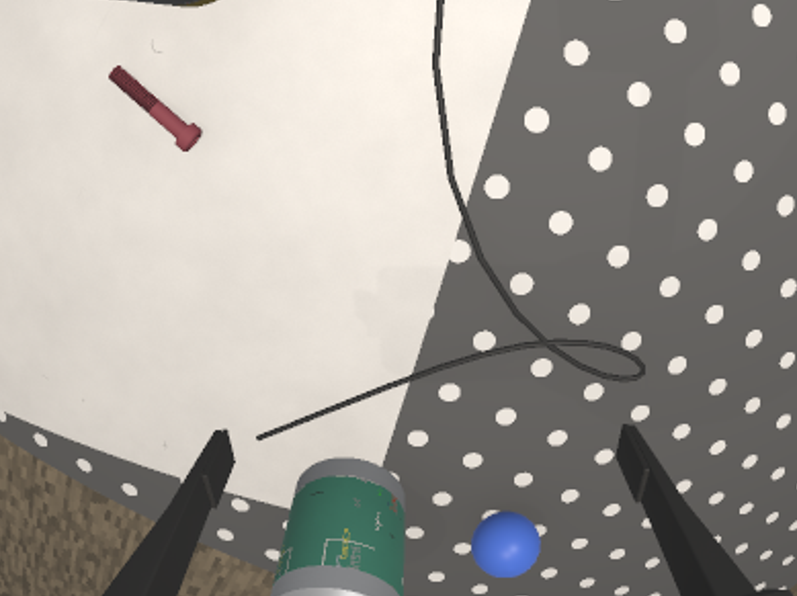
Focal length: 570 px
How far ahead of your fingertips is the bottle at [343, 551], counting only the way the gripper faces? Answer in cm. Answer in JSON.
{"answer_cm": 5}
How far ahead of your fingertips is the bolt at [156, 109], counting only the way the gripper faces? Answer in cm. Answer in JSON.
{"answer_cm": 11}
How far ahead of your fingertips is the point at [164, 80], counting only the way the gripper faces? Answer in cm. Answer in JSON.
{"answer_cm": 12}
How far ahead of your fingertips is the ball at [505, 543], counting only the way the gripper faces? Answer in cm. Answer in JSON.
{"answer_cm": 9}
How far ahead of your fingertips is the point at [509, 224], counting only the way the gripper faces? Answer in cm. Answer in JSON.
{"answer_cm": 12}
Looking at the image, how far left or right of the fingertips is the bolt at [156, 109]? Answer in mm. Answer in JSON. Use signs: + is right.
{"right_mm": -113}
